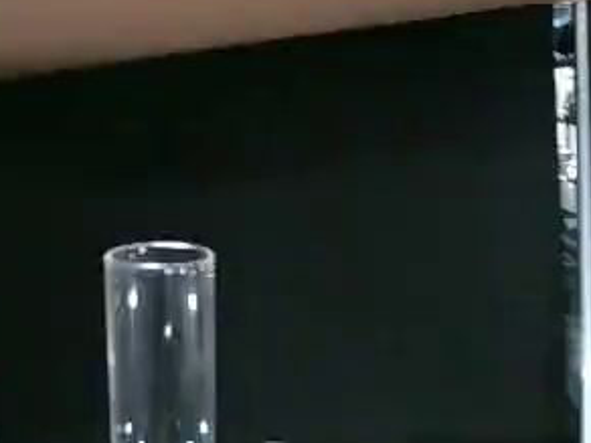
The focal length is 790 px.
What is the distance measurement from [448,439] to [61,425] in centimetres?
71.6

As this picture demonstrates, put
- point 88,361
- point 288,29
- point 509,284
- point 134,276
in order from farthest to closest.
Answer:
point 88,361 > point 509,284 > point 288,29 > point 134,276

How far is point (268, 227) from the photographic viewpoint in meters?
1.38

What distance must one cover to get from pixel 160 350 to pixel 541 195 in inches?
49.99

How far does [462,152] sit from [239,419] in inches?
23.85

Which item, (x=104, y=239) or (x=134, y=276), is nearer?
(x=134, y=276)

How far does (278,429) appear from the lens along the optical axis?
1.41 meters

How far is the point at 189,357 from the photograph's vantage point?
126mm

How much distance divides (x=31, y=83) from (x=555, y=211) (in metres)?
0.92

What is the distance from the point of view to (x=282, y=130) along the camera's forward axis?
1.36 meters

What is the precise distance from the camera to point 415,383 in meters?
1.37

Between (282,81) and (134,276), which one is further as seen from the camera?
(282,81)

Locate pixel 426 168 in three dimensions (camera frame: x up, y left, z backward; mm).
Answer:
(83, -212, -1342)

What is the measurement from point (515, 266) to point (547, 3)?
1.368 ft

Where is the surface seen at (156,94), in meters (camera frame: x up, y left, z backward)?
(0.220, 0.243, -1.379)

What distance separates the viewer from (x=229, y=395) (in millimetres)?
1409

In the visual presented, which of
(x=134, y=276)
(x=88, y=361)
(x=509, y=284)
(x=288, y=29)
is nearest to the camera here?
(x=134, y=276)

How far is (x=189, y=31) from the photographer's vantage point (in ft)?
3.77

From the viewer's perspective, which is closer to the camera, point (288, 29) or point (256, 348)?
point (288, 29)

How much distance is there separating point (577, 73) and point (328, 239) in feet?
1.51

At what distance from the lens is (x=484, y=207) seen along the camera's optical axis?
1335 millimetres

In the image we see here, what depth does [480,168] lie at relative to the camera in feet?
4.37

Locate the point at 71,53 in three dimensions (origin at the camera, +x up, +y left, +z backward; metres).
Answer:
(0.254, 0.341, -1.198)
